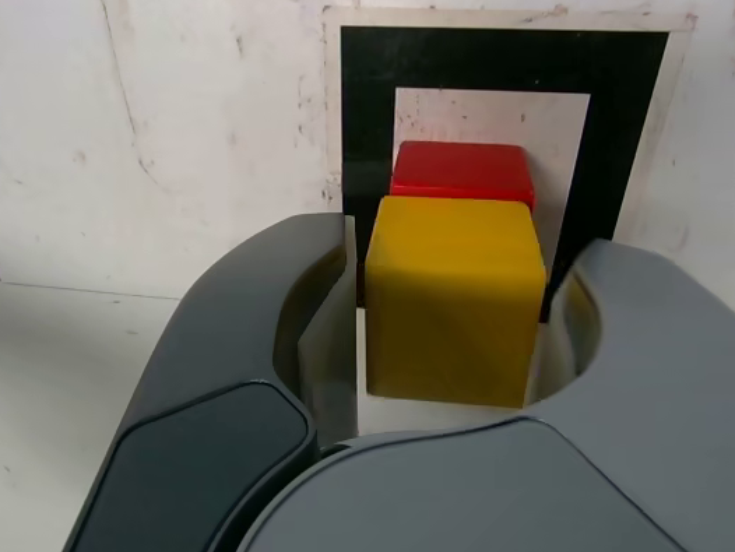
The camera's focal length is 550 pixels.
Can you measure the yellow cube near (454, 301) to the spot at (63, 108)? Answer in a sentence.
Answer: The estimated distance from the spot at (63, 108) to the yellow cube near (454, 301) is 168 mm.
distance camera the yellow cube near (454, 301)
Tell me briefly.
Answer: The depth at the yellow cube near (454, 301) is 116 mm.
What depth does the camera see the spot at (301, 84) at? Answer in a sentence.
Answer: Judging by eye, the spot at (301, 84) is 184 mm from the camera.
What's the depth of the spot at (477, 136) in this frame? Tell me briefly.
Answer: The depth at the spot at (477, 136) is 187 mm.
